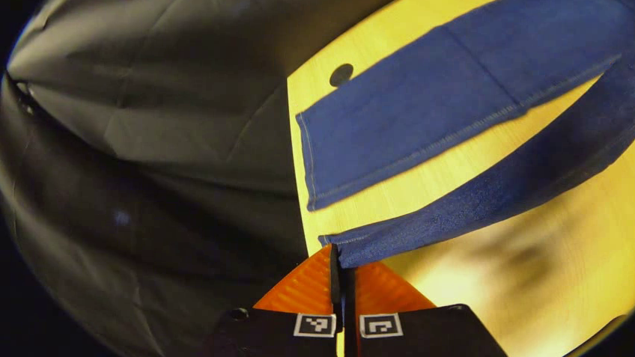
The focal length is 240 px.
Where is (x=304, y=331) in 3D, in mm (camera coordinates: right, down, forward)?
(-6, 54, 59)

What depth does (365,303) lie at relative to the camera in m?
0.080

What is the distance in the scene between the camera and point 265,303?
0.270 ft

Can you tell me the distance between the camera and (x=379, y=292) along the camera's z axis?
0.087 metres

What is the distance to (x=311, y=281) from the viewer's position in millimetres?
102

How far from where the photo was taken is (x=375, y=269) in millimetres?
108

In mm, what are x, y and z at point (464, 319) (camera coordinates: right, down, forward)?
(43, 52, 52)

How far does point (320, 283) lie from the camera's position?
0.326 feet

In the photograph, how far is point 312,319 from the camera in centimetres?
6.7

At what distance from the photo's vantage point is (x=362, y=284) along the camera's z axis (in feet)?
0.311

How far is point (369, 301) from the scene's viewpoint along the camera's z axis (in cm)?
8.1
